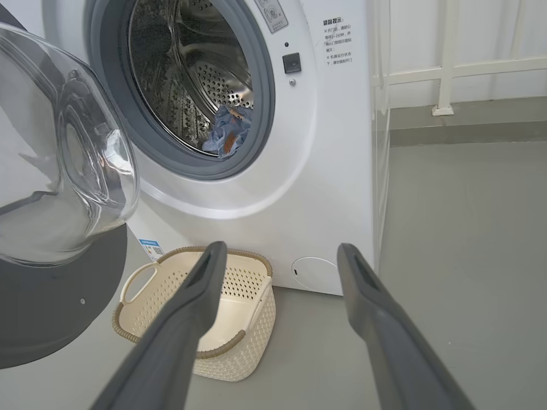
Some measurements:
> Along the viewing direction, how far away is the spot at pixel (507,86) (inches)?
about 39in
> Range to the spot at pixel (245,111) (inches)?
about 23in
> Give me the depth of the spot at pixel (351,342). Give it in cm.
about 49cm
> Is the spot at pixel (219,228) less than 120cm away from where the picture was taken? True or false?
true
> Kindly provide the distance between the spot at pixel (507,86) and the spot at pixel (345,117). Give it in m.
about 1.06m
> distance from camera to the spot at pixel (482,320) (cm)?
about 47cm
